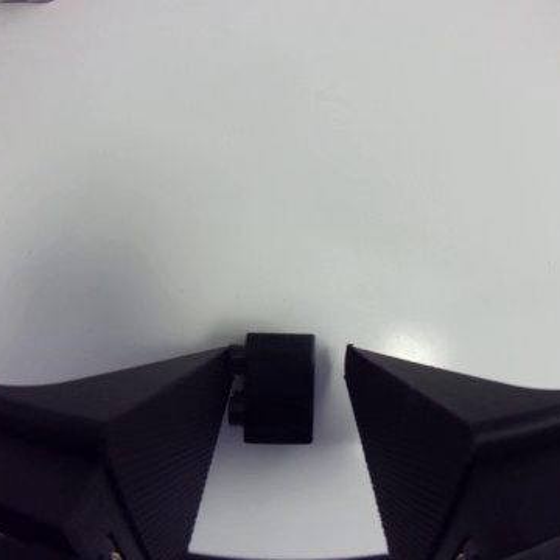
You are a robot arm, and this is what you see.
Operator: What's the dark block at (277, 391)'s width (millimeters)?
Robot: I'd say 22 millimeters.
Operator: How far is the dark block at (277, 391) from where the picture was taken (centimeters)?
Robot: About 10.7 centimeters from the camera.
